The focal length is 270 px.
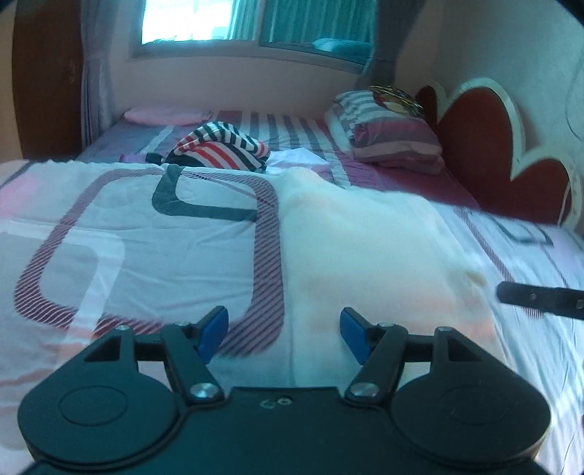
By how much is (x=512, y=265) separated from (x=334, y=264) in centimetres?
31.3

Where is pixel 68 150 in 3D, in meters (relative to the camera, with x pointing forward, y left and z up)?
(1.457, 1.630, 0.729)

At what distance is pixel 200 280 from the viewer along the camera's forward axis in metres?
0.217

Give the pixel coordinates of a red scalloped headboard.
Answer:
(485,154)

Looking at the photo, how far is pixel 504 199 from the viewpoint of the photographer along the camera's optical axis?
36.14 inches

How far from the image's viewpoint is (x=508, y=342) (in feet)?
0.655

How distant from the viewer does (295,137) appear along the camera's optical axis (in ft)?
4.312

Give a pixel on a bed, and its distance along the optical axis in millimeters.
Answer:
(127, 234), 239 millimeters

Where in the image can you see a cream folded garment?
[365, 249]

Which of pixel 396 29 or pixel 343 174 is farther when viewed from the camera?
pixel 396 29

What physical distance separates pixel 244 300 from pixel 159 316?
0.222 feet

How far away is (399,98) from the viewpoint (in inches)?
47.67

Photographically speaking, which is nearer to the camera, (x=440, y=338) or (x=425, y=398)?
(x=425, y=398)

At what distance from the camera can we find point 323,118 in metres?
1.676

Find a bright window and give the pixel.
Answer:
(255, 26)

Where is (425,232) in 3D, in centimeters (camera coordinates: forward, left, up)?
(30.6, -17.4, 1.9)

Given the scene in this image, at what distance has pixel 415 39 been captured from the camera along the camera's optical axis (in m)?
1.298

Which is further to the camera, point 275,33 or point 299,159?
point 275,33

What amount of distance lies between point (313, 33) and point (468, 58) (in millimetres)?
1071

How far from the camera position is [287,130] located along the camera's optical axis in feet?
4.548

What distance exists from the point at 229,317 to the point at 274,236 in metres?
0.099
